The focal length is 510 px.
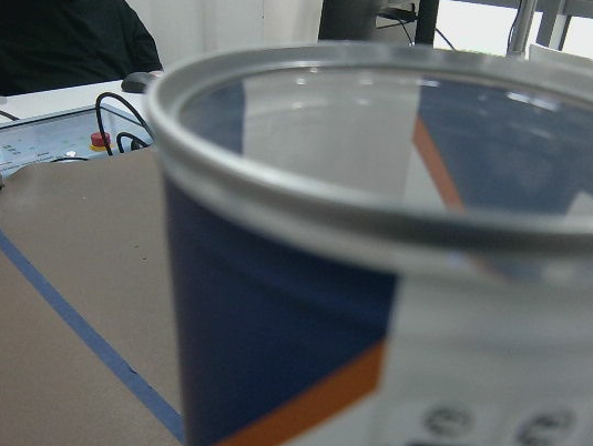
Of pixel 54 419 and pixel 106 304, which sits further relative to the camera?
pixel 106 304

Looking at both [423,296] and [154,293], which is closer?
[423,296]

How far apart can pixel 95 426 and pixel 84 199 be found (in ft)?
0.901

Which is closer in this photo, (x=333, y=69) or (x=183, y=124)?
(x=183, y=124)

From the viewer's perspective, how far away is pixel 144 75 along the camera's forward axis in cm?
122.4

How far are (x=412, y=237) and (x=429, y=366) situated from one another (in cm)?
2.3

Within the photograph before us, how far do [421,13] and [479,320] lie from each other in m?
1.107

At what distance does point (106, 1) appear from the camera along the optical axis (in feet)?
4.871

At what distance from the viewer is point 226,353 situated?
10.4 centimetres

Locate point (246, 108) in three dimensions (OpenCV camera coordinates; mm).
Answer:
(-17, -40, 178)

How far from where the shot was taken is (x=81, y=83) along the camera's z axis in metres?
1.399

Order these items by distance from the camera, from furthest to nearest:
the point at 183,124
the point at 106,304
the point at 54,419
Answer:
the point at 106,304 → the point at 54,419 → the point at 183,124

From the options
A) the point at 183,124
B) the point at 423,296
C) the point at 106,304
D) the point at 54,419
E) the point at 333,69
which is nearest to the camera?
the point at 423,296

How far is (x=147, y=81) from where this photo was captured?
1.198m

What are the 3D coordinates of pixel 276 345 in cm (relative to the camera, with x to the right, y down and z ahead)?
(-0.4, 2.3, 9.5)

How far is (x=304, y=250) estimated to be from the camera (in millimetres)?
91

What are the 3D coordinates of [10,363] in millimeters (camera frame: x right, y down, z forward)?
(-170, 84, 306)

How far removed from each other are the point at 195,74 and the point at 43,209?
15.19 inches

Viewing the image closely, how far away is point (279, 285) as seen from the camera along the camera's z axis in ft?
0.304

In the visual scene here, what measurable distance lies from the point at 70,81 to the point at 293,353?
1.487 metres

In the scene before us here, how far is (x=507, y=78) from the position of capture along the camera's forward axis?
0.718 feet

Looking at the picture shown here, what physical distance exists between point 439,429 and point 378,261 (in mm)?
33

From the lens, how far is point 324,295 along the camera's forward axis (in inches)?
3.52
